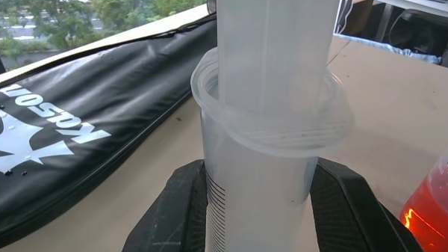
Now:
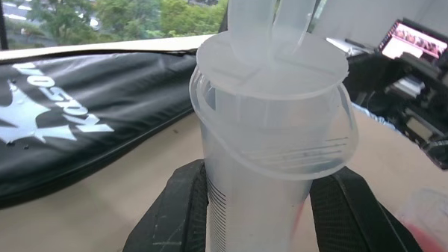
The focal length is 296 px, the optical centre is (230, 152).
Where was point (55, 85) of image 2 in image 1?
[44, 101]
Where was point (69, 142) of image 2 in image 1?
[67, 158]
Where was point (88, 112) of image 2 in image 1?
[82, 121]
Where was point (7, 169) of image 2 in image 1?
[7, 200]
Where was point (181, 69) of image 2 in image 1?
[172, 50]
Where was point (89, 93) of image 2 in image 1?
[80, 101]
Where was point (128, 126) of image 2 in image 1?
[125, 126]
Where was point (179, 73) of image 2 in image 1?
[172, 56]
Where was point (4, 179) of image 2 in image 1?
[6, 212]
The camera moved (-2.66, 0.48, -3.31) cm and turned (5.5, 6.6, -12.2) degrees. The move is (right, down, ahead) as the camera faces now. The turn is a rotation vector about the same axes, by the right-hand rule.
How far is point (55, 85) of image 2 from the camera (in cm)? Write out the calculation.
Match in image 1: (44, 101)
Lens distortion: small
Corrected for the turn = (44, 101) rotated by (-5.5, -6.6, 12.2) degrees = (10, 83)
Parallax in x = 10 - 55 = -45 px
Pixels from centre = 10 - 230 = -220 px
Depth = (focal length * move right - pixels from centre * move ahead) / parallax = (296 * (-2.66) - (-220) * (-3.31)) / (-45) = (-787.36 - 728.2) / (-45) = -1515.56 / (-45) = 33.7 cm
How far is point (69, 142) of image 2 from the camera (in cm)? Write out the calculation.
Match in image 1: (67, 158)
Lens distortion: small
Corrected for the turn = (67, 158) rotated by (-5.5, -6.6, 12.2) degrees = (19, 147)
Parallax in x = 19 - 69 = -50 px
Pixels from centre = 19 - 230 = -211 px
Depth = (focal length * move right - pixels from centre * move ahead) / parallax = (296 * (-2.66) - (-211) * (-3.31)) / (-50) = (-787.36 - 698.41) / (-50) = -1485.77 / (-50) = 29.7 cm
